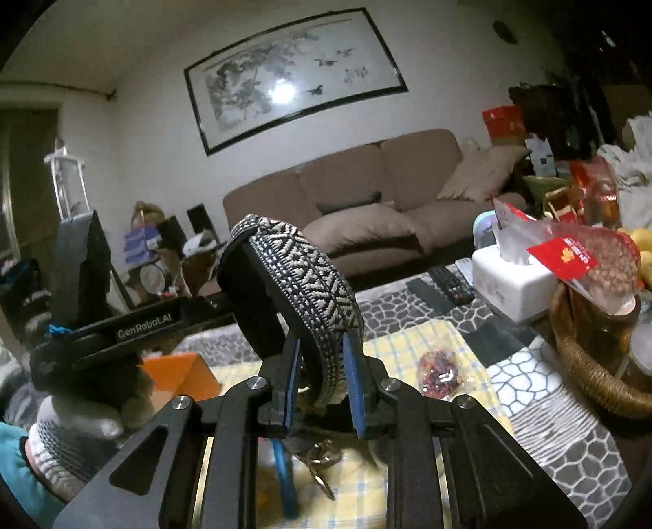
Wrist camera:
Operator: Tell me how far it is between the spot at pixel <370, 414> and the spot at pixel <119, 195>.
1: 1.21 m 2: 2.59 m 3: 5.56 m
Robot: 2: 2.59 m
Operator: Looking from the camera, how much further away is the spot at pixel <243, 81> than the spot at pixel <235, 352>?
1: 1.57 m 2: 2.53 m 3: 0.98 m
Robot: 3: 0.98 m
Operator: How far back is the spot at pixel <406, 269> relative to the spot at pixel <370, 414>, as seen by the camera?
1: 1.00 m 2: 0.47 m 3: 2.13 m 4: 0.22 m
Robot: 1: 1.00 m
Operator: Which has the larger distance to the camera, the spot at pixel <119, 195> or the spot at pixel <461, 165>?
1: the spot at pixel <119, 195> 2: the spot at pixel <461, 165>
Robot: 1: the spot at pixel <119, 195>
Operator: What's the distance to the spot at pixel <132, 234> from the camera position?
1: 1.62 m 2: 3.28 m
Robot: 1: 1.62 m
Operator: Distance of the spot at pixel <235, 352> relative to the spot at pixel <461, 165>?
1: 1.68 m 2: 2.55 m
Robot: 1: 1.68 m
